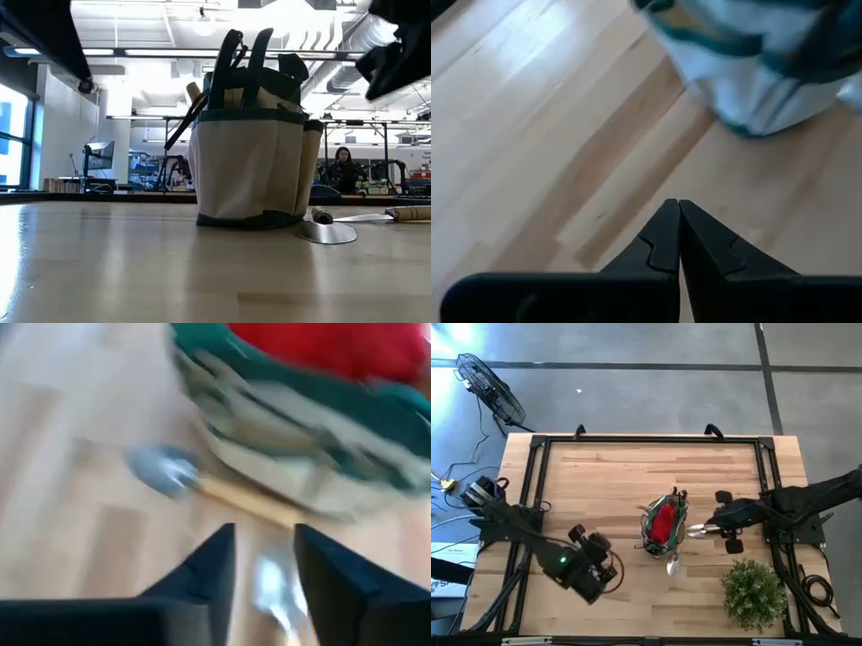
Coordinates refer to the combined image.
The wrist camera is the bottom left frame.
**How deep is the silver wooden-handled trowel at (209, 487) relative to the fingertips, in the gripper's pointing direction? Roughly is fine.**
15 centimetres

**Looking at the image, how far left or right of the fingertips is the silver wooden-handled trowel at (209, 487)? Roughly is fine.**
Left 4 centimetres

